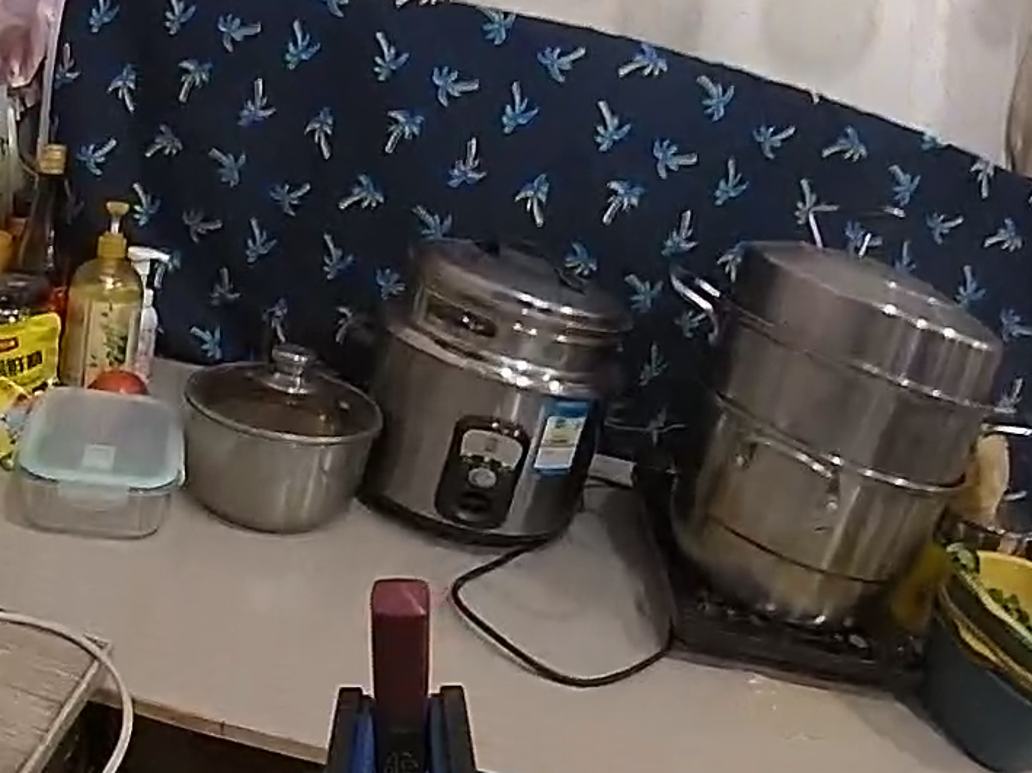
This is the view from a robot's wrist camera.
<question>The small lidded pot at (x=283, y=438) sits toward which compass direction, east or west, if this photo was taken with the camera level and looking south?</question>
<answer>East.</answer>
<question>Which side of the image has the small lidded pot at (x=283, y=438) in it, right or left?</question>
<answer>Left.</answer>
